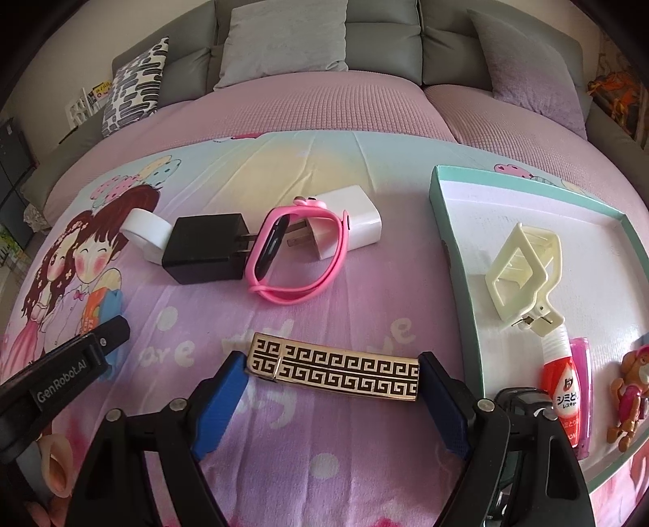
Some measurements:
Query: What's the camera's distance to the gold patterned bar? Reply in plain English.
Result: The gold patterned bar is at a depth of 108 mm.
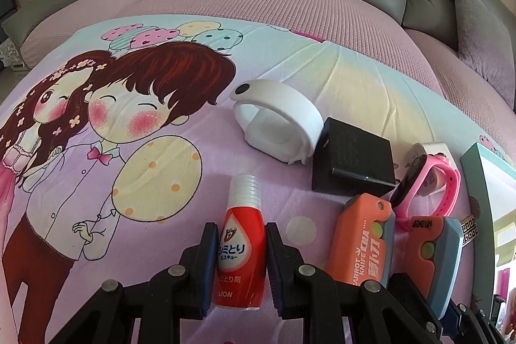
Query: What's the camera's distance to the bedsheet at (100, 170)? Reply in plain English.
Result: The bedsheet at (100, 170) is at a depth of 141 mm.
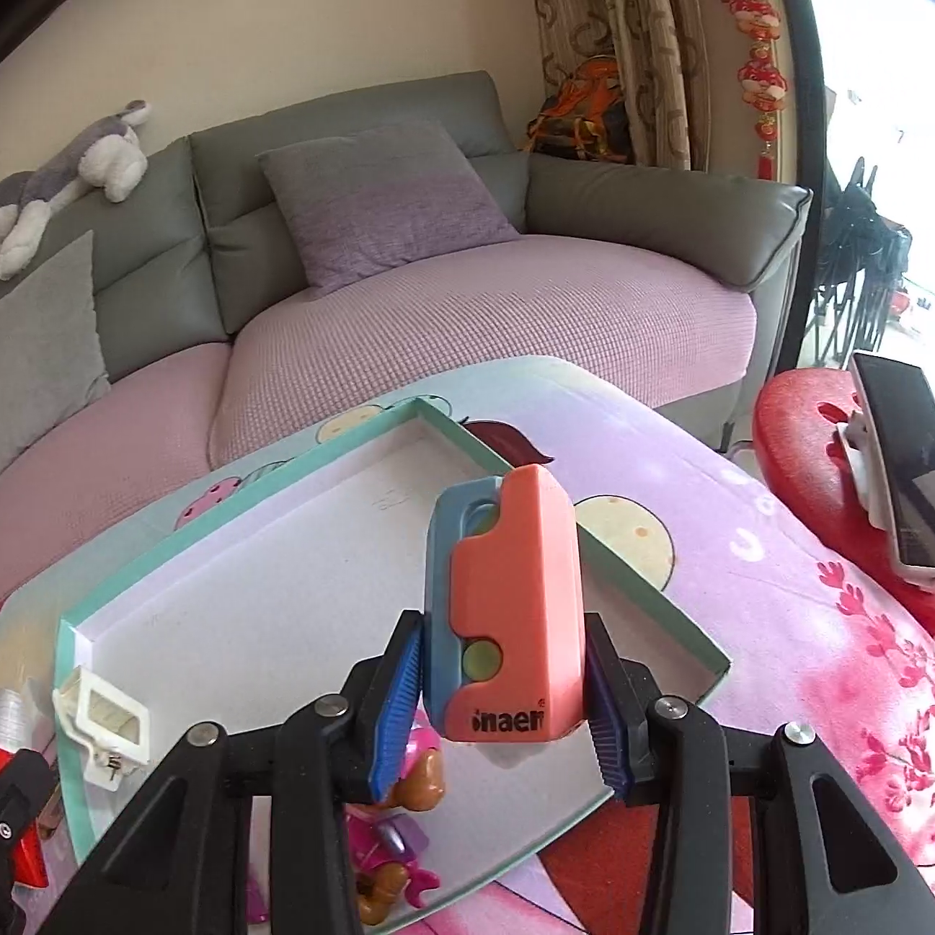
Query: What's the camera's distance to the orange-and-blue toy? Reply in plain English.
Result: The orange-and-blue toy is at a depth of 103 mm.
